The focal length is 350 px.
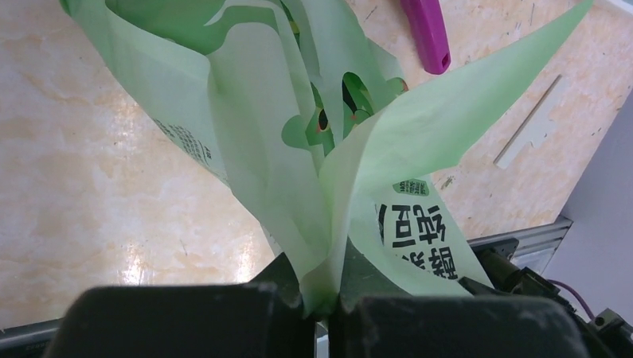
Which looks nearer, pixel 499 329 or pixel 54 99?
pixel 499 329

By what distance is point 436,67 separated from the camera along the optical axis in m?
0.329

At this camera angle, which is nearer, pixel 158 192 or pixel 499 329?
pixel 499 329

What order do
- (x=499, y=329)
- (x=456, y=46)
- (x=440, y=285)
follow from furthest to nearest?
1. (x=456, y=46)
2. (x=440, y=285)
3. (x=499, y=329)

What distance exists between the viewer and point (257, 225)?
1.135ft

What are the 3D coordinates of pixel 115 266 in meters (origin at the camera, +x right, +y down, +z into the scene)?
(-0.172, 0.075, 0.295)

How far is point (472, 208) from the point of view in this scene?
523mm

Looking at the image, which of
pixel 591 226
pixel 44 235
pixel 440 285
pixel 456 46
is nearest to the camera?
pixel 440 285

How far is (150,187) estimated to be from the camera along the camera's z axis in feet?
0.908

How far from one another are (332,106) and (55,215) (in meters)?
0.221

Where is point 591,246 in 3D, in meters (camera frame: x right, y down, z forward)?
(0.589, 0.144, 0.716)

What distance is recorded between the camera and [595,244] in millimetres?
708

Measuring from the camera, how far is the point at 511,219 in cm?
61.0

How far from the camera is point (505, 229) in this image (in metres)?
0.615

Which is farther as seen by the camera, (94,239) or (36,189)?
(94,239)

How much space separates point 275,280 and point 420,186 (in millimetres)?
165

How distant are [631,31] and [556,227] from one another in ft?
1.304

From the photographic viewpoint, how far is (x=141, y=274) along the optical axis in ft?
1.016

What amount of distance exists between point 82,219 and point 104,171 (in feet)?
0.143

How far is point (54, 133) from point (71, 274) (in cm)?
12.1

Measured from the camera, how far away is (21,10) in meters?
0.196

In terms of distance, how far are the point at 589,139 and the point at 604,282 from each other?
12.69 inches

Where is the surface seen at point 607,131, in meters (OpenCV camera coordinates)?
(0.591, -0.096, 0.679)
